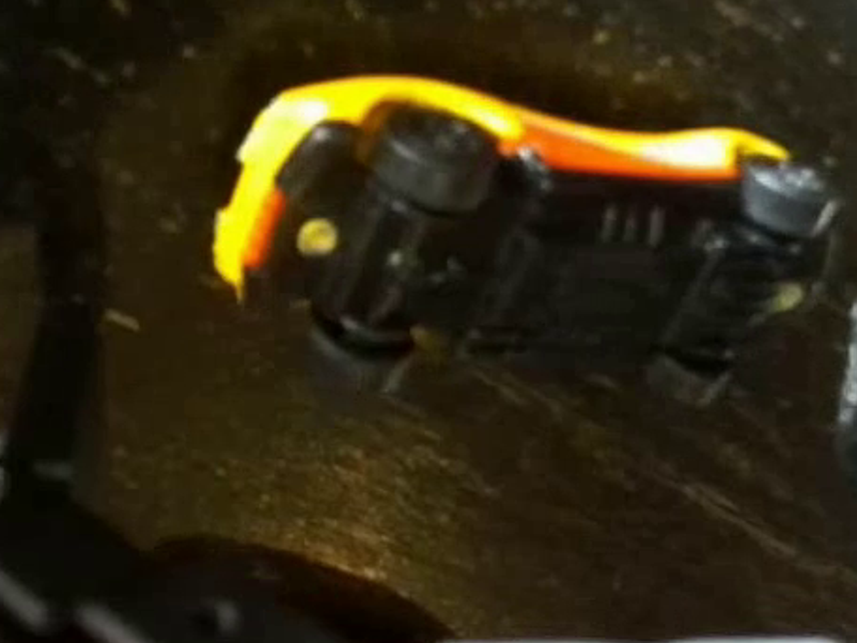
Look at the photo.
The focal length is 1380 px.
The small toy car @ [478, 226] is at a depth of 14.5 cm.
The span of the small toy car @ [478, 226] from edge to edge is 2.8 cm.
